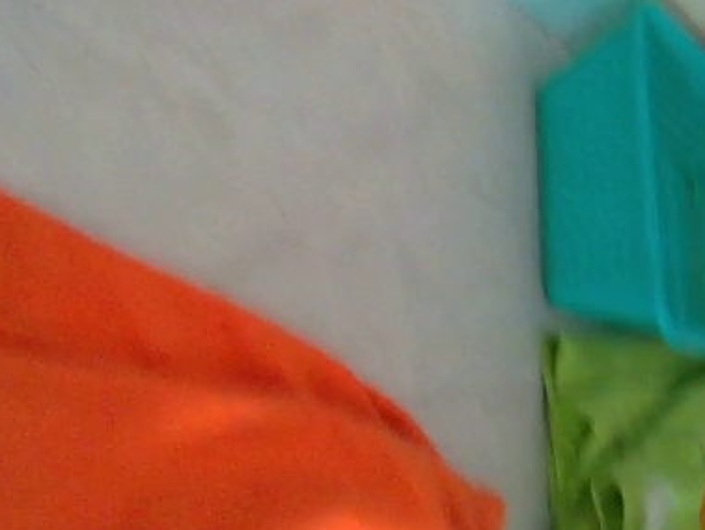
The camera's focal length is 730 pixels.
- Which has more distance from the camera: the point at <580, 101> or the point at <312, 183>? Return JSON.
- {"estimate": "point at <580, 101>"}
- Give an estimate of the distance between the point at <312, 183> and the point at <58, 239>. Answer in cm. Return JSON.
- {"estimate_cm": 16.0}
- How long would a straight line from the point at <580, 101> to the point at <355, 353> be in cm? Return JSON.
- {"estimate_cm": 29.3}
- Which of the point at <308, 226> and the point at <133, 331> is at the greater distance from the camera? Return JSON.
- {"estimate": "point at <308, 226>"}
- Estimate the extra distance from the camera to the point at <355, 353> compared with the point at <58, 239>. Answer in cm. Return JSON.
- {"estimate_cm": 13.4}
